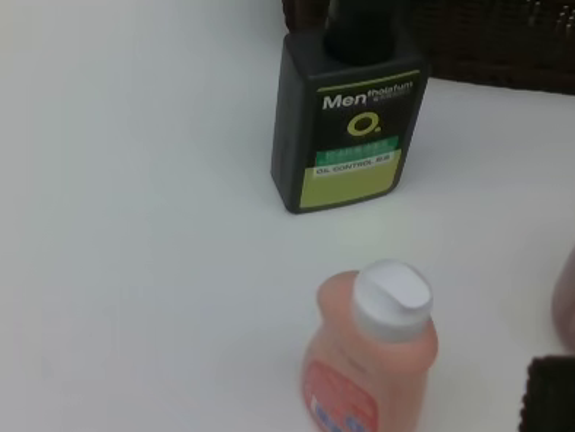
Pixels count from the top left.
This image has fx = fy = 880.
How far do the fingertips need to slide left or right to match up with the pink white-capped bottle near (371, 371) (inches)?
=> Right: 2.7 inches
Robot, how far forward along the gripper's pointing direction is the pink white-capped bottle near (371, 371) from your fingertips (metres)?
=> 0.215 metres
